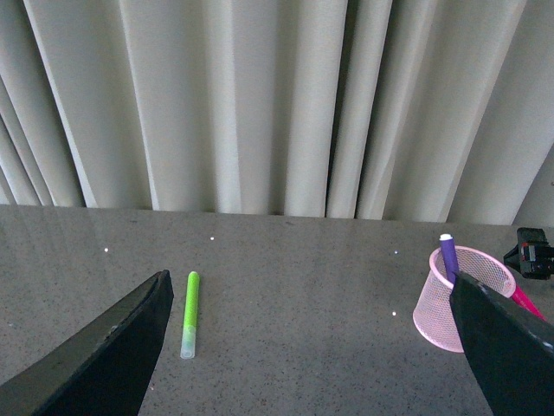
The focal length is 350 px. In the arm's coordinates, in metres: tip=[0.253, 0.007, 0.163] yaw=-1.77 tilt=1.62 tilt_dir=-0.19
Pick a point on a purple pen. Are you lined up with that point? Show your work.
Purple pen: at (447, 240)
Going straight down, the gripper lands: below the image
Offset right in the image ≈ 0.197 m
Offset up in the image ≈ 0.267 m
Image right, in the arm's axes = (cos(yaw), sin(yaw)) = (cos(-1.77), sin(-1.77)) = (-0.198, -0.980)
Image up, in the arm's axes = (-sin(yaw), cos(yaw)) = (0.980, -0.198)
Move = offset right * image right + offset up * image up = 0.197 * (-0.198, -0.980) + 0.267 * (0.980, -0.198) = (0.223, -0.246) m
New position = tip + move = (0.253, 0.007) + (0.223, -0.246) = (0.476, -0.239) m
Distance to move = sqrt(0.223^2 + (-0.246)^2) = 0.332 m
Lined up (within 0.02 m)? 0.332 >= 0.02, so no
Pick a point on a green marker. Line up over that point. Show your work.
Green marker: at (191, 305)
Going straight down, the gripper lands: below the image
Offset right in the image ≈ -0.112 m
Offset up in the image ≈ 0.261 m
Image right, in the arm's axes = (cos(yaw), sin(yaw)) = (cos(-1.77), sin(-1.77)) = (-0.198, -0.980)
Image up, in the arm's axes = (-sin(yaw), cos(yaw)) = (0.980, -0.198)
Move = offset right * image right + offset up * image up = -0.112 * (-0.198, -0.980) + 0.261 * (0.980, -0.198) = (0.278, 0.058) m
New position = tip + move = (0.253, 0.007) + (0.278, 0.058) = (0.531, 0.065) m
Distance to move = sqrt(0.278^2 + 0.058^2) = 0.284 m
Lined up already (within 0.02 m)? 0.284 >= 0.02, so no
